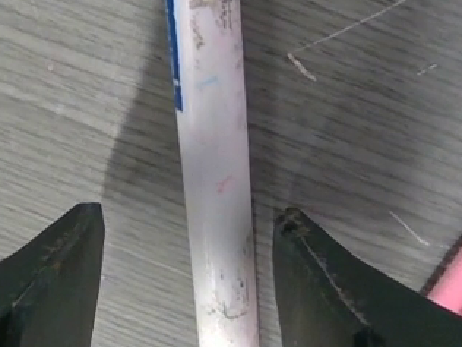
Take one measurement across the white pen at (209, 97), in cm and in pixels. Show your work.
Actual size ≈ 1.4 cm
Endpoints: (175, 99), (245, 95)
Apparent size = √((245 - 175)² + (99 - 95)²) = 70 px
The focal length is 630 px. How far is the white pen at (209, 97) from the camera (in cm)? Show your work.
Depth = focal length · actual size / apparent size = 630 · 1.4 / 70 = 12.6 cm
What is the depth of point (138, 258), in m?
0.17
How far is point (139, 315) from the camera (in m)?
0.17
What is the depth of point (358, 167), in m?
0.14
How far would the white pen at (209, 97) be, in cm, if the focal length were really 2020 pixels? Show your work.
Depth = focal length · actual size / apparent size = 2020 · 1.4 / 70 = 40.4 cm
